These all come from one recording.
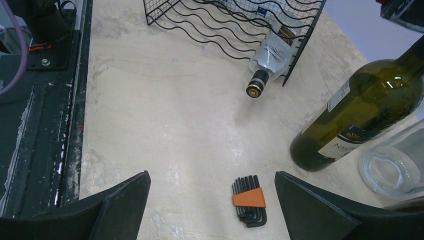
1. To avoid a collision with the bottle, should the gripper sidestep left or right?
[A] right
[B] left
B
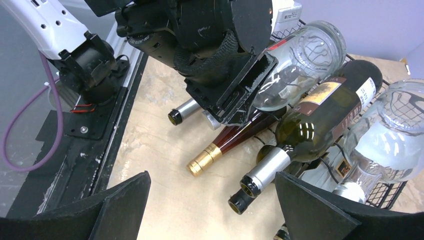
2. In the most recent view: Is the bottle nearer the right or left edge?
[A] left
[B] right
B
